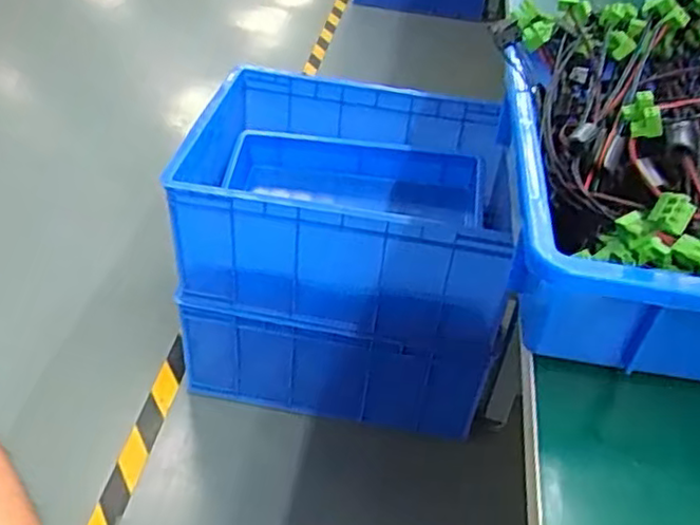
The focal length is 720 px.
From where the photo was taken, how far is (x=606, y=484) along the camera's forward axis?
35.1 cm

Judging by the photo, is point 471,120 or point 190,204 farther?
point 471,120

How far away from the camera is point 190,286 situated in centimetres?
111.0

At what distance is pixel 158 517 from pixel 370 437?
35.4 centimetres

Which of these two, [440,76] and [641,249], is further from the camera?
[440,76]

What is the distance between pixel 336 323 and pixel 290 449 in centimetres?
24.7

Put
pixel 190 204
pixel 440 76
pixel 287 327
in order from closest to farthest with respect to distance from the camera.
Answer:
pixel 190 204, pixel 287 327, pixel 440 76

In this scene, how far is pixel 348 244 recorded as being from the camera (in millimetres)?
1002

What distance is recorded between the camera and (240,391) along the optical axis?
1.22 metres

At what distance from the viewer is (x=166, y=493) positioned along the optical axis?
114.0 centimetres

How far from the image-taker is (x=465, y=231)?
0.95 m

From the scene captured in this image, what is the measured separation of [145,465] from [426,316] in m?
0.51

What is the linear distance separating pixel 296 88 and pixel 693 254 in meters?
0.99

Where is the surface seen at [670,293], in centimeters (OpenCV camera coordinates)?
(15.1, 1.4, 33.8)

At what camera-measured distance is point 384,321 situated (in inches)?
42.39

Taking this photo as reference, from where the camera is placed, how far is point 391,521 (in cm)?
109.8

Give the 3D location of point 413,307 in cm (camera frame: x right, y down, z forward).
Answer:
(9.3, 6.6, 105.0)

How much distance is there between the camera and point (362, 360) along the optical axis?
113.4 centimetres

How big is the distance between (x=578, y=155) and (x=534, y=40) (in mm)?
126

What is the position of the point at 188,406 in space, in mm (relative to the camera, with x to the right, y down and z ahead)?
(-274, 244, 1218)

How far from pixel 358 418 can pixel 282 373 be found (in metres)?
0.15

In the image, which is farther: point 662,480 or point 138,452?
point 138,452

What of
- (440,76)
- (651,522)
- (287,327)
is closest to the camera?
(651,522)
